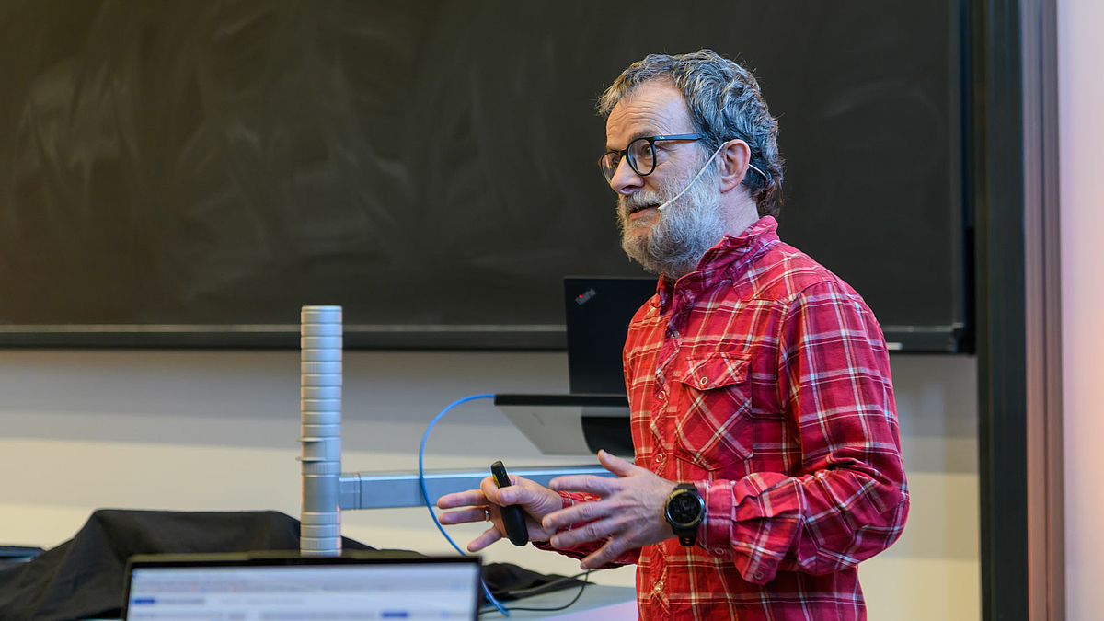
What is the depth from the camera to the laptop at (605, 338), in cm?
410.6
